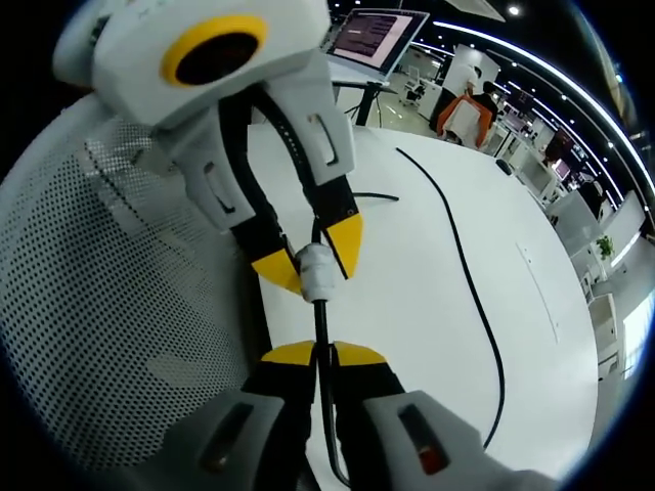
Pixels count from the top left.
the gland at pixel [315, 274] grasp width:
1.9 centimeters
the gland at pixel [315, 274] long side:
3.2 centimeters
